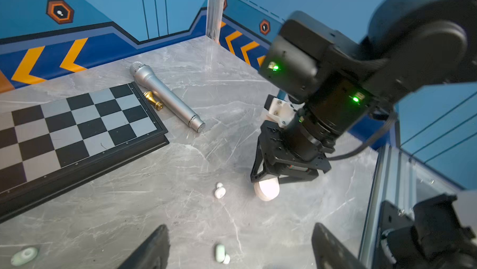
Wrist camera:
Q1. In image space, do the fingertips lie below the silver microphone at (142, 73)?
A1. Yes.

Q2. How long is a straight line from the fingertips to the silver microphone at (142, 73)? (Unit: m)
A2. Something like 0.440 m.

